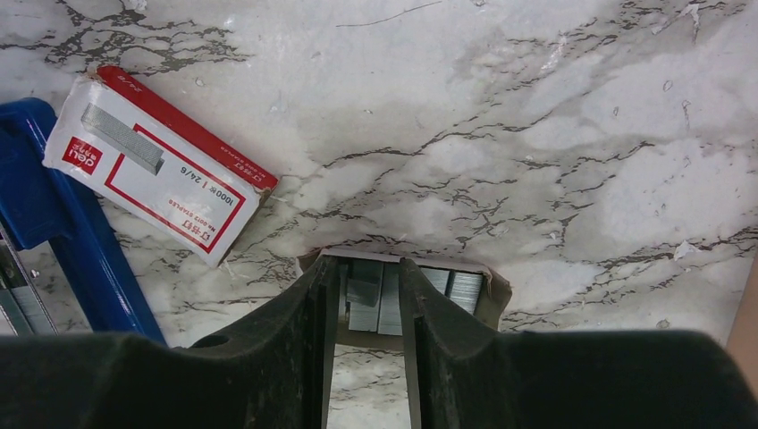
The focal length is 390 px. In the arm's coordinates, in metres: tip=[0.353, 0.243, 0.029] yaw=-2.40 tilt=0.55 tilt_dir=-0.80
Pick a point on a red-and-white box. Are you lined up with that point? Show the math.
Red-and-white box: at (127, 145)
Going straight down, the gripper lands at: (368, 257)
Gap right in the image ≈ -0.079 m
Gap up in the image ≈ 0.048 m
Image right, in the arm's axes = (cos(yaw), sin(yaw)) = (cos(-2.40), sin(-2.40)) = (-0.737, -0.675)
Image up, in the arm's axes = (-sin(yaw), cos(yaw)) = (0.675, -0.737)
Move = gap right × image right + gap up × image up = -0.079 × (-0.737, -0.675) + 0.048 × (0.675, -0.737) = (0.091, 0.018) m
Target = tip + move = (0.353, 0.243) + (0.091, 0.018) = (0.444, 0.261) m
Distance to move = √(0.091² + 0.018²) = 0.093 m
Lined up (within 0.02 m)? 0.093 ≥ 0.02, so no
